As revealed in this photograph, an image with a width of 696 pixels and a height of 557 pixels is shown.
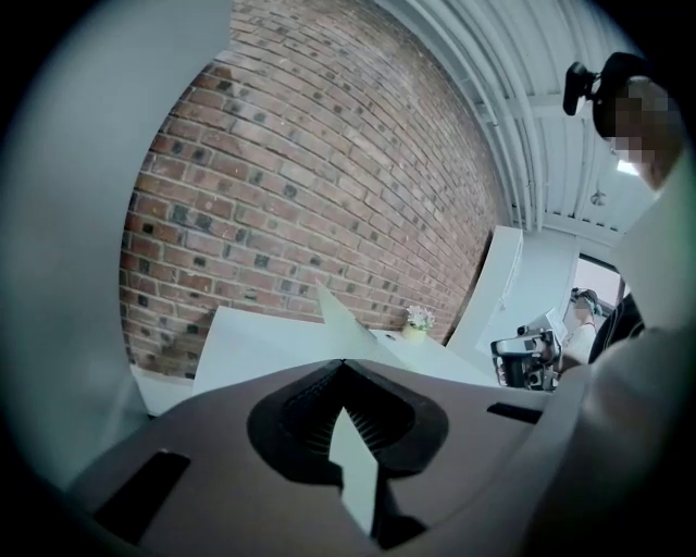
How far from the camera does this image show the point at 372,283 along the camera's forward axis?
72.6 cm

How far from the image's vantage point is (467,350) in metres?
1.195

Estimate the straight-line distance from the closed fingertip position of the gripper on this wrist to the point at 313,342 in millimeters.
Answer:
436

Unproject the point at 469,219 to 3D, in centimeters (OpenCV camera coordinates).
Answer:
(92.5, -43.5, 101.6)

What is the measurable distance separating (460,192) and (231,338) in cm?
136.7

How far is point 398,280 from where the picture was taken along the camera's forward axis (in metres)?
0.808

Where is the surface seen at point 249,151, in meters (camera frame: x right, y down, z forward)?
(-0.272, -0.358, 0.359)

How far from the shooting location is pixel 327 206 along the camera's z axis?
1.720 ft

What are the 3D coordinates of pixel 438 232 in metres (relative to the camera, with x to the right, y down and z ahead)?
(0.546, -0.263, 0.864)

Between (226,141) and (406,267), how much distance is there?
869 mm

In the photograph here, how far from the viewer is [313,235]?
0.534 metres

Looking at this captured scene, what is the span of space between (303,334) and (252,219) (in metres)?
0.394

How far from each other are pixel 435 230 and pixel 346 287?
621 mm

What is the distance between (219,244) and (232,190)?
0.156 meters

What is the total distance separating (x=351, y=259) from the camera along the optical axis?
63.6 cm

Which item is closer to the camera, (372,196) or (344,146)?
(344,146)

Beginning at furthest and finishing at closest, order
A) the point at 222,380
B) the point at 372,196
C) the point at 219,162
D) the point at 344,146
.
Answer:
the point at 372,196 > the point at 344,146 > the point at 219,162 > the point at 222,380

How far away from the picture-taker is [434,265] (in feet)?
3.072

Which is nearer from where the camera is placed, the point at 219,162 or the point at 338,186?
the point at 219,162

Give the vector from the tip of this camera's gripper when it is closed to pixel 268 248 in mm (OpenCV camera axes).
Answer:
(-247, -142, 366)

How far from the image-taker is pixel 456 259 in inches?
42.03

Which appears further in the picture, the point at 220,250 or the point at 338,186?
the point at 338,186

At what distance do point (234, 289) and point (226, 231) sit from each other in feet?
0.597

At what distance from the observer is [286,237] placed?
493 millimetres

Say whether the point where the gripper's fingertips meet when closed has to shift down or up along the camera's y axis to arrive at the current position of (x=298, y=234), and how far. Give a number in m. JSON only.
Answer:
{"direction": "up", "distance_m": 0.192}

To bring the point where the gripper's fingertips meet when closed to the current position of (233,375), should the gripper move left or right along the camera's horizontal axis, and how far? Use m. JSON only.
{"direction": "left", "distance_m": 0.225}

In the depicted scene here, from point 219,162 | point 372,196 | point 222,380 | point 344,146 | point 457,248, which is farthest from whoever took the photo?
point 457,248
